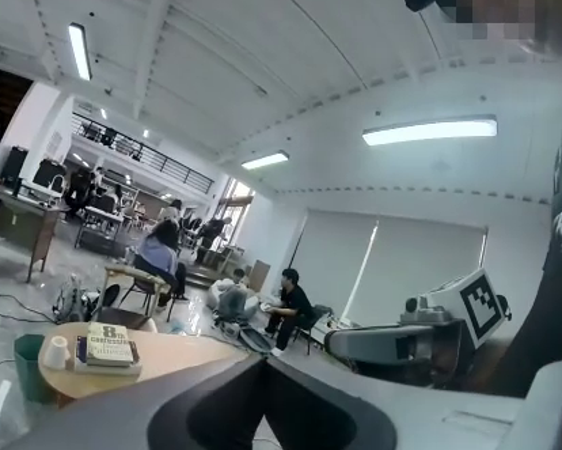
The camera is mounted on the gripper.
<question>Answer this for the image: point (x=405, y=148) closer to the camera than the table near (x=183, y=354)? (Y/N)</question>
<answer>N</answer>
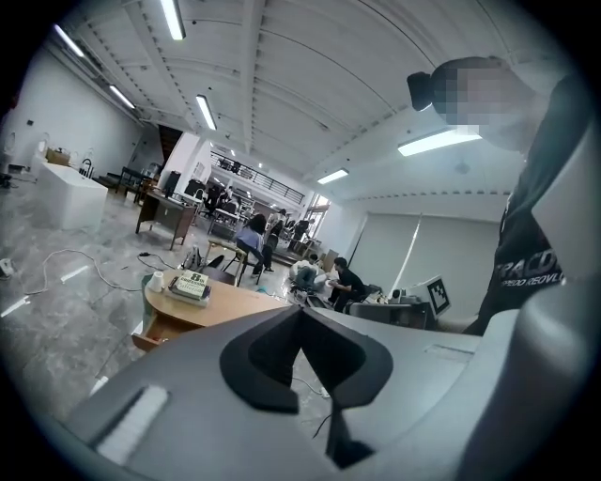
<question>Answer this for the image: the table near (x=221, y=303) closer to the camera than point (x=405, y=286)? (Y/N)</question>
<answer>Y</answer>
